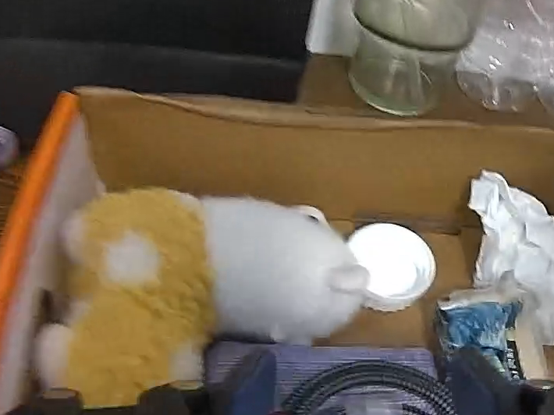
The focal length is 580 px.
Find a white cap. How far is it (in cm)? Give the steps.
Location: (392, 267)
Edge pixels: (382, 222), (407, 307)
Size in the image = √((407 - 382)² + (307 - 222)²) = 89 px
True size ≈ 4.2 cm
Depth = focal length · true size / size in the image = 580 · 4.2 / 89 = 27.4 cm
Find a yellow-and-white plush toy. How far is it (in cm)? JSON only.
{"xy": [181, 287], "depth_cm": 19.6}
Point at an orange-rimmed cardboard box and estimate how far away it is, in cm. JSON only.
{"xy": [1, 271], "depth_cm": 15.9}
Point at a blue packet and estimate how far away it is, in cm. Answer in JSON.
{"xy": [481, 326], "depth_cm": 24.5}
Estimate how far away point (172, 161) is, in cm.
24.9
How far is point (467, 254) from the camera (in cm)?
28.6
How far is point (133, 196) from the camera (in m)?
0.205
